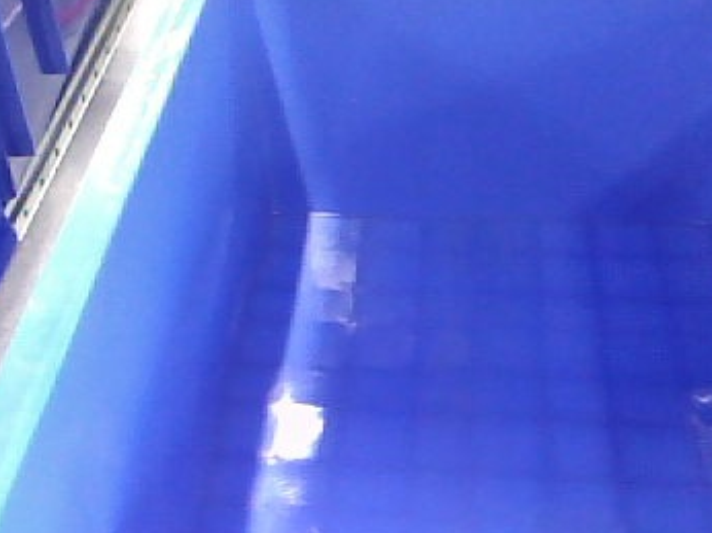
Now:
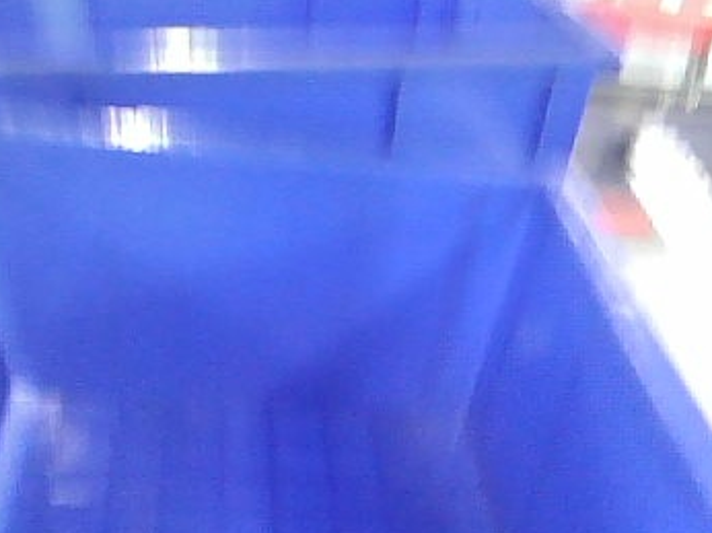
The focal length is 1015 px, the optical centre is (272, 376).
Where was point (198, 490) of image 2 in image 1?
[514, 309]
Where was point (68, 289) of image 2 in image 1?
[370, 93]
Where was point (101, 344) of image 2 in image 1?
[403, 154]
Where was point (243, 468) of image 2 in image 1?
[563, 284]
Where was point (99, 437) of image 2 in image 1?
[404, 254]
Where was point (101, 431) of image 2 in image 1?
[405, 248]
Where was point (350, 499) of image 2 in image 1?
[691, 316]
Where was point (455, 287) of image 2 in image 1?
out of view
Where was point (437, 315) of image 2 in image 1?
out of view
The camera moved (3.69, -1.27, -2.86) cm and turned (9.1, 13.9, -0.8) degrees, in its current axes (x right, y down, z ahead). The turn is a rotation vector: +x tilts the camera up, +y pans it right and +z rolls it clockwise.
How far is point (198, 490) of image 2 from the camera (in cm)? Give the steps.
Match in image 1: (514, 309)
Lens distortion: small
Without the rotation = (514, 309) rotated by (-9.1, -13.9, 0.8) degrees = (263, 473)
Parallax in x = 263 - 198 = 65 px
Pixels from centre = 263 - 272 = -9 px
Depth = (focal length × move right - pixels from centre × move ahead) / parallax = (1015 × 3.69 - (-9) × (-2.86)) / 65 = (3745.35 - 25.74) / 65 = 3719.61 / 65 = 57.2 cm
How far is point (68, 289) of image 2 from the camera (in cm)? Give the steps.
Match in image 1: (370, 93)
Lens distortion: small
Without the rotation = (370, 93) rotated by (-9.1, -13.9, 0.8) degrees = (125, 260)
Parallax in x = 125 - 68 = 57 px
Pixels from centre = 125 - 272 = -147 px
Depth = (focal length × move right - pixels from centre × move ahead) / parallax = (1015 × 3.69 - (-147) × (-2.86)) / 57 = (3745.35 - 420.42) / 57 = 3324.93 / 57 = 58.3 cm
